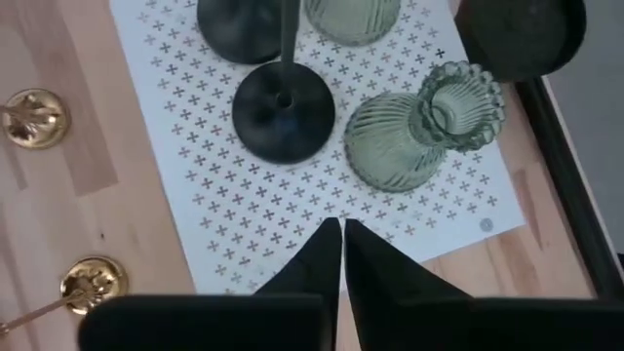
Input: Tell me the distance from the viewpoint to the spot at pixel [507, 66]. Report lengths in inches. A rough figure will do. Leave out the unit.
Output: 12
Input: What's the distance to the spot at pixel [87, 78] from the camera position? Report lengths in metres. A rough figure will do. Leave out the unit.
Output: 0.35
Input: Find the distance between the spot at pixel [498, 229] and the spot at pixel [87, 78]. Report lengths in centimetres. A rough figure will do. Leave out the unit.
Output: 43
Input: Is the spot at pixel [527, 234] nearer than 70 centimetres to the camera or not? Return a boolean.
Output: true
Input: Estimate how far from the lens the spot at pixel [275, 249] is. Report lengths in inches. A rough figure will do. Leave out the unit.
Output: 8
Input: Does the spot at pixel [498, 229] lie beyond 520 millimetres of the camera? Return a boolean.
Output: false
